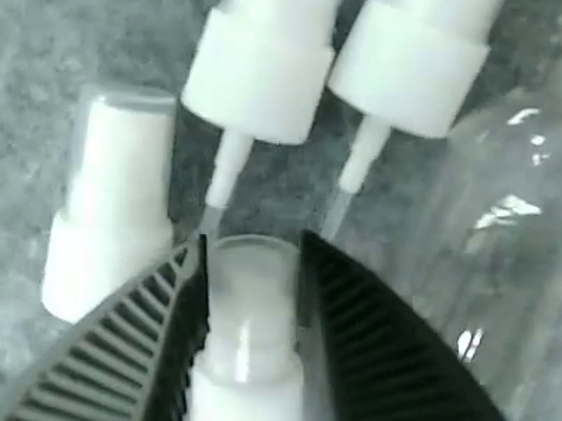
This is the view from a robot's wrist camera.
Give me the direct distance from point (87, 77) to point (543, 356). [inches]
Taking depth into account, point (87, 77) and point (543, 356) are 4.4 inches apart.
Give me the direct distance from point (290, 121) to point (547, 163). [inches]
Taking depth into account, point (290, 121) and point (547, 163) are 2.1 inches apart.
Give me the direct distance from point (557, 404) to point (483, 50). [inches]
Taking depth into account, point (557, 404) and point (483, 50) are 3.4 inches apart.
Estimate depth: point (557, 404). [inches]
Point (557, 404) is at a depth of 5.7 inches.
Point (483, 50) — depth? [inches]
The camera is separated from point (483, 50) by 4.1 inches.
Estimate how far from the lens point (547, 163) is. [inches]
From the viewpoint of this photo, point (547, 163) is 4.8 inches away.
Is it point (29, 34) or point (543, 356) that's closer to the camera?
For point (29, 34) versus point (543, 356), closer to the camera is point (29, 34).
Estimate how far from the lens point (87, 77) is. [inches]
Point (87, 77) has a depth from the camera of 4.7 inches.
